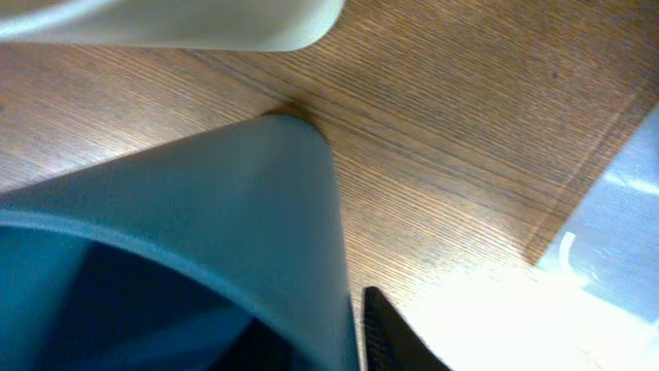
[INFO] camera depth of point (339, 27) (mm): 183
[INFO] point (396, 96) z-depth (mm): 192
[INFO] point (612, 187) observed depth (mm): 199
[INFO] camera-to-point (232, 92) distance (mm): 198
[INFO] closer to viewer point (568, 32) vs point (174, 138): point (568, 32)
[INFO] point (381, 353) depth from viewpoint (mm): 69
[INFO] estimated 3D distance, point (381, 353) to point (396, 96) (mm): 153
